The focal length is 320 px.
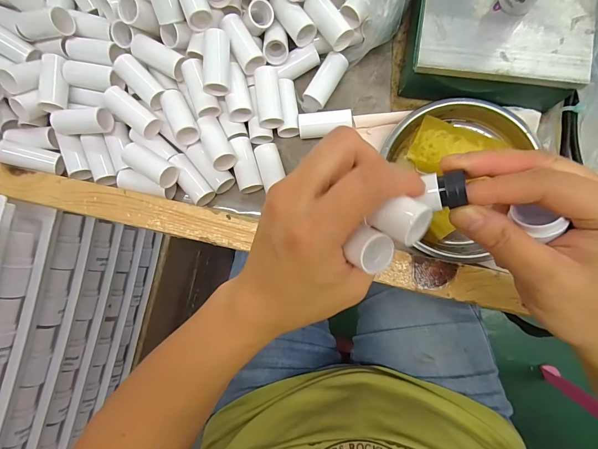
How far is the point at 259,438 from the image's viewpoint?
0.318m

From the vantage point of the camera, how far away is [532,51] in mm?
237

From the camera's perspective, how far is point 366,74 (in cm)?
29.7

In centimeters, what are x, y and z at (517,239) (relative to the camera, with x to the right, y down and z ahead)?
(11.0, 0.7, 16.3)

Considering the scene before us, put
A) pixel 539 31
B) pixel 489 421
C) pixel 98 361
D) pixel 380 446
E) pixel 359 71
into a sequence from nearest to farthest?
pixel 539 31 → pixel 380 446 → pixel 359 71 → pixel 489 421 → pixel 98 361

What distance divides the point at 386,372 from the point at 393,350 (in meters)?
0.028

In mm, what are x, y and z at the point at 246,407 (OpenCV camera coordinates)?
(-59, 205, 363)

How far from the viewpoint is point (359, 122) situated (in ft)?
0.939

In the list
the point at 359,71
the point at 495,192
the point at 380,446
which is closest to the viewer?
the point at 495,192

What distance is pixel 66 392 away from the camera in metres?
0.369

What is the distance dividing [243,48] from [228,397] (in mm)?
366

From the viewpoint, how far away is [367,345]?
0.410 meters

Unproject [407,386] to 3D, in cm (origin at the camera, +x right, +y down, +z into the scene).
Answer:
(11.4, 17.1, 34.2)

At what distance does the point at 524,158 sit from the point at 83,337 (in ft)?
1.500

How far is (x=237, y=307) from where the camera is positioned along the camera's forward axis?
18.9 cm

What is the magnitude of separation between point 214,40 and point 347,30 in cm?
10.7

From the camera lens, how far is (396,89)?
0.293 metres

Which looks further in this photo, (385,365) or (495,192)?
(385,365)

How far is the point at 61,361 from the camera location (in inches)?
13.67

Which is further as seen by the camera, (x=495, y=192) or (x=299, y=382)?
(x=299, y=382)

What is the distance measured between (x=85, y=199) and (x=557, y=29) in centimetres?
39.5

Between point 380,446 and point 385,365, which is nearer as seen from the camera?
point 380,446

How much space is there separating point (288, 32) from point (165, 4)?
0.100 m
